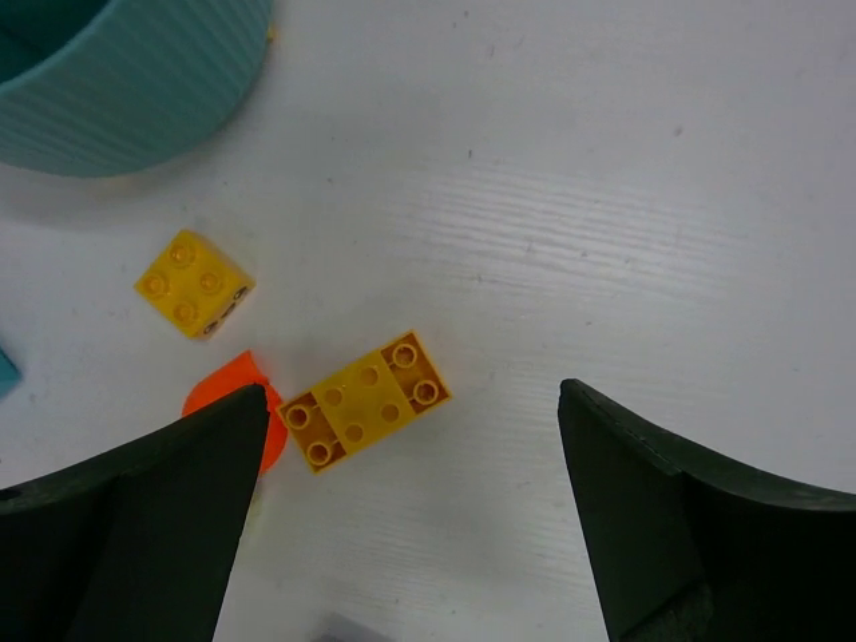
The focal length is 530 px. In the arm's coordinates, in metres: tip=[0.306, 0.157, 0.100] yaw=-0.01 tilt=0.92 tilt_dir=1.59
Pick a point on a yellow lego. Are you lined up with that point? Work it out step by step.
Yellow lego: at (372, 397)
Going straight down, the gripper lands at: (424, 380)
Error right in the image ≈ -0.020 m
Error up in the image ≈ -0.007 m
Image right, in the arm's axes = (cos(yaw), sin(yaw)) = (cos(-0.01), sin(-0.01)) = (1.000, -0.010)
Image up, in the arm's axes = (-sin(yaw), cos(yaw)) = (0.010, 1.000)
Move = error right * image right + error up * image up = -0.020 * (1.000, -0.010) + (-0.007) * (0.010, 1.000) = (-0.020, -0.007) m
Goal = tip + move = (0.306, 0.157) + (-0.020, -0.007) = (0.286, 0.150) m
Distance to move = sqrt((-0.020)^2 + (-0.007)^2) = 0.021 m
Lined up (within 0.02 m)? 0.021 >= 0.02, so no
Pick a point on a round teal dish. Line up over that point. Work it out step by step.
Round teal dish: at (111, 100)
Going straight down, the gripper lands at: (424, 380)
Error right in the image ≈ -0.086 m
Error up in the image ≈ 0.084 m
Image right, in the arm's axes = (cos(yaw), sin(yaw)) = (cos(-0.01), sin(-0.01)) = (1.000, -0.010)
Image up, in the arm's axes = (-sin(yaw), cos(yaw)) = (0.010, 1.000)
Move = error right * image right + error up * image up = -0.086 * (1.000, -0.010) + 0.084 * (0.010, 1.000) = (-0.085, 0.085) m
Goal = tip + move = (0.306, 0.157) + (-0.085, 0.085) = (0.221, 0.242) m
Distance to move = sqrt((-0.085)^2 + 0.085^2) = 0.120 m
Lined up to begin with (within 0.02 m)? 0.120 >= 0.02, so no
